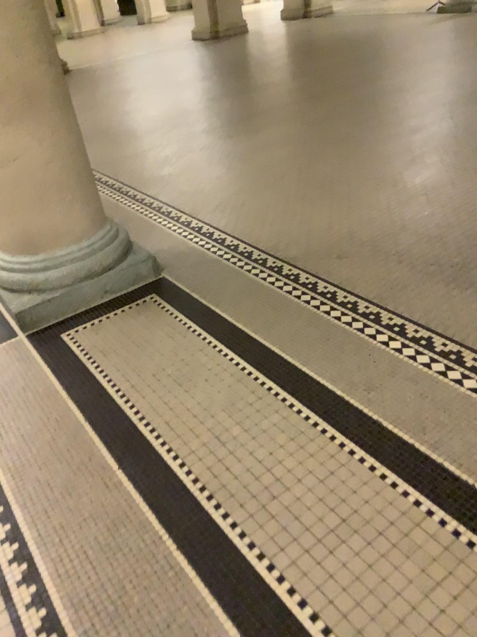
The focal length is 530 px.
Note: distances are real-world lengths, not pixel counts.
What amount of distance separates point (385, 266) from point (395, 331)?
53 cm

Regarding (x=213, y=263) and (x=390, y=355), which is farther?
(x=213, y=263)

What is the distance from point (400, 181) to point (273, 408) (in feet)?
7.09

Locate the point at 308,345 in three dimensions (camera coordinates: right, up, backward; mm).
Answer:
(280, -135, -2080)

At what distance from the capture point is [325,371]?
1.94 m

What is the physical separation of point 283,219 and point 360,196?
0.54 m

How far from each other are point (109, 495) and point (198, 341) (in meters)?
0.78

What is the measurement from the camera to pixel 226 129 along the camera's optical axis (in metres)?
4.99

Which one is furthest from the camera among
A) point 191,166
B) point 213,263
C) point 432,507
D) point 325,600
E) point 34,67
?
point 191,166

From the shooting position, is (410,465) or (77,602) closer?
(77,602)

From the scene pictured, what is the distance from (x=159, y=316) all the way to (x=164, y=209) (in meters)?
1.34

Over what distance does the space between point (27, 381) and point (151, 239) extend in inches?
50.9

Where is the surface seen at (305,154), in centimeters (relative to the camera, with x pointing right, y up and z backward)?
(53, 122, -409)

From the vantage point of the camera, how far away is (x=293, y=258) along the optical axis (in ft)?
8.89

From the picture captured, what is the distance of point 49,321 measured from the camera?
2.46m

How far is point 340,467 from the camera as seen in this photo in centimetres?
156

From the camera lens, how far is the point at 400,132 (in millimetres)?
4254

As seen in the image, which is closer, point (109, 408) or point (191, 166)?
point (109, 408)

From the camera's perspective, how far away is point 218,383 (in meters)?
1.95

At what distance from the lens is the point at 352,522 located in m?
1.40

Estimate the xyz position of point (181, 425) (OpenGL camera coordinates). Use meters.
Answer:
(-0.19, -0.39, -1.79)

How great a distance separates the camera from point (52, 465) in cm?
172

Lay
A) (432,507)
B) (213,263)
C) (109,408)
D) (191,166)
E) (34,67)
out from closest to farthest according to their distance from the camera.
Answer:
(432,507) → (109,408) → (34,67) → (213,263) → (191,166)
